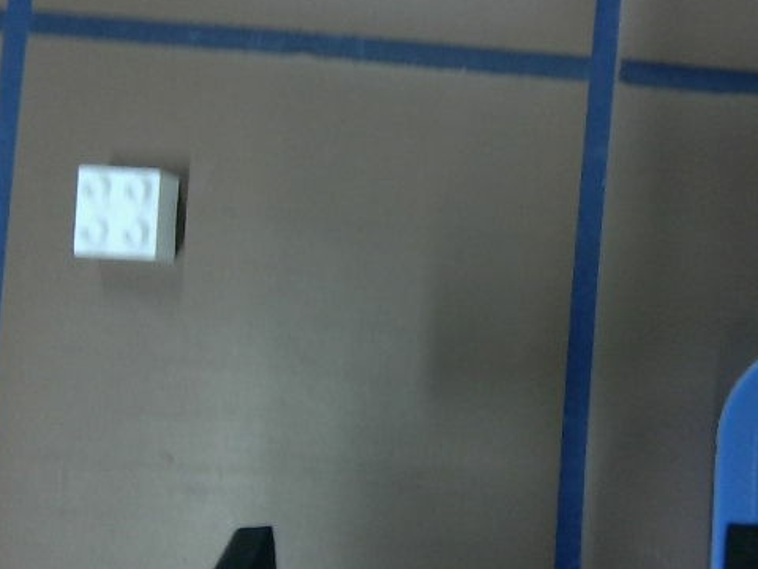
| the white block physical width | 3.9 centimetres |
